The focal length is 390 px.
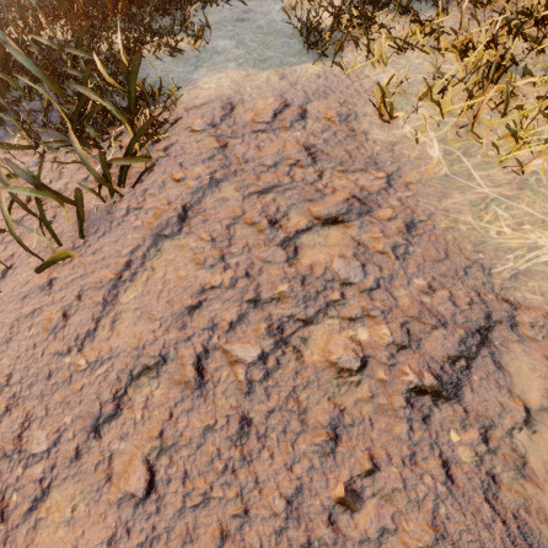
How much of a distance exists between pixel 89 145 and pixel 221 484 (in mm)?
3180

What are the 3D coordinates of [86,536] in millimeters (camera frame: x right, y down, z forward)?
(-807, 1111, 1709)

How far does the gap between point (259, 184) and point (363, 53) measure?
2444 mm

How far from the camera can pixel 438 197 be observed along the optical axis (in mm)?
3003

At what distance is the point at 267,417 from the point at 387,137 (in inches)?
103

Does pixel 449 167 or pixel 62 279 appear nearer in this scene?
pixel 62 279

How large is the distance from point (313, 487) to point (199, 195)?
7.11 ft

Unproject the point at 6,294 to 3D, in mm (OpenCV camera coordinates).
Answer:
(-1895, 143, 2611)

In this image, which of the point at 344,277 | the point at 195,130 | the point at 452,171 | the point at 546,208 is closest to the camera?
the point at 344,277

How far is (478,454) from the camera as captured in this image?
192 cm

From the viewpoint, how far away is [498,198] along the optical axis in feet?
9.70

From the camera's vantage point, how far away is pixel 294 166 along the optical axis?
10.9 feet

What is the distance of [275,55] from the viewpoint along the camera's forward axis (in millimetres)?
4593

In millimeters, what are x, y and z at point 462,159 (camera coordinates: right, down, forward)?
(1479, -929, 3242)

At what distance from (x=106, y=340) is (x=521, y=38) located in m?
4.85

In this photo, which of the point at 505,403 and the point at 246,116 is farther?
the point at 246,116

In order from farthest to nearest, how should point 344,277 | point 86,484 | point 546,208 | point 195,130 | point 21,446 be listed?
1. point 195,130
2. point 546,208
3. point 344,277
4. point 21,446
5. point 86,484

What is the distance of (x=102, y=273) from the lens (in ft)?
8.71

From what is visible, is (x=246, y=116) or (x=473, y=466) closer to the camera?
(x=473, y=466)

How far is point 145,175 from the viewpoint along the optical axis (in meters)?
3.35

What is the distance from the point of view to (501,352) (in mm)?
2237

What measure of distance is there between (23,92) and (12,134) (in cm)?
86

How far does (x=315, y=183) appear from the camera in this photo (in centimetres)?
316
